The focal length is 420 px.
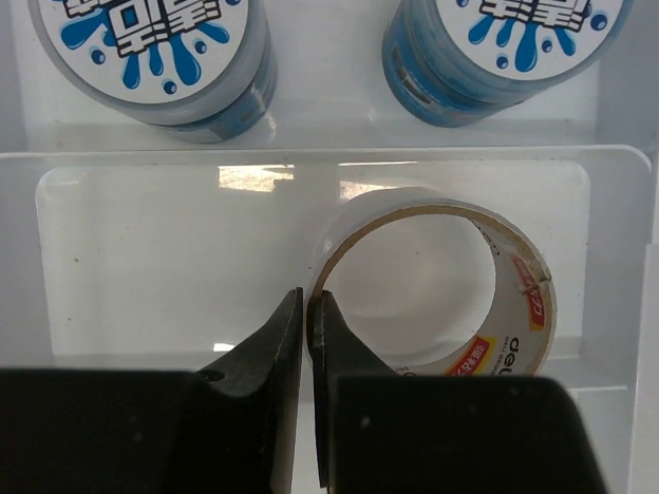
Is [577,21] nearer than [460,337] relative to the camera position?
Yes

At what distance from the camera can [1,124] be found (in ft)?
0.604

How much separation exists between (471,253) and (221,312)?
0.404 ft

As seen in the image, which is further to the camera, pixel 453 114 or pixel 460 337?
pixel 460 337

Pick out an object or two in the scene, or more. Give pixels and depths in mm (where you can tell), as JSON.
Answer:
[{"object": "white tray", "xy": [307, 159], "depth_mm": 190}, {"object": "clear tape roll", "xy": [439, 281]}]

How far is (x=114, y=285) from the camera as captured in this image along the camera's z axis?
19.2cm

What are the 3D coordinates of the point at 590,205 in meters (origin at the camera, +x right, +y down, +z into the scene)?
(0.127, -0.020, 0.199)

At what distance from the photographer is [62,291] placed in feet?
0.626

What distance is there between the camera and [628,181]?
181mm

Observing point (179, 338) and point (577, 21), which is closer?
point (577, 21)

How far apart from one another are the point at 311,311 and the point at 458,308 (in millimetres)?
92

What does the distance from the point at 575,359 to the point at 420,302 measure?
8.5cm

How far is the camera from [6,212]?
187 millimetres

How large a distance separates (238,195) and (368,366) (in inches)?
5.01

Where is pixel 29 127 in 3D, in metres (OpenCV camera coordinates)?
(-0.134, -0.053, 0.183)

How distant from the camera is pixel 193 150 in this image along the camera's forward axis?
0.184m

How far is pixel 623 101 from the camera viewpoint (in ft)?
0.591

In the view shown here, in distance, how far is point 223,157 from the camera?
0.186 m
